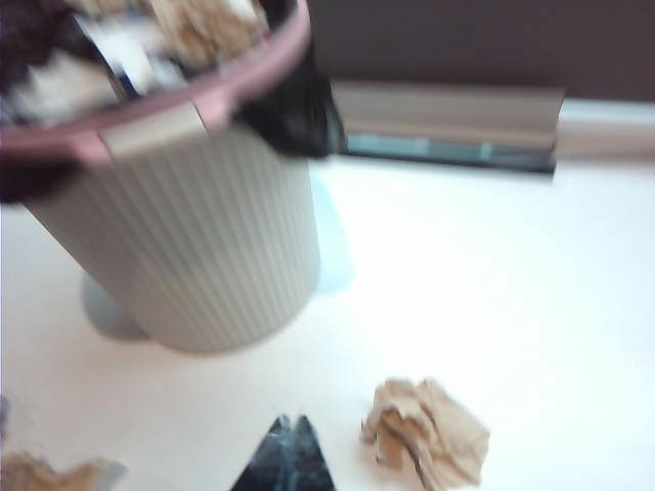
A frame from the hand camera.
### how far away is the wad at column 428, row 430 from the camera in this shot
313 millimetres

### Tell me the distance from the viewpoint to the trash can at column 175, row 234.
293 millimetres

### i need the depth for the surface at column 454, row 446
321 millimetres

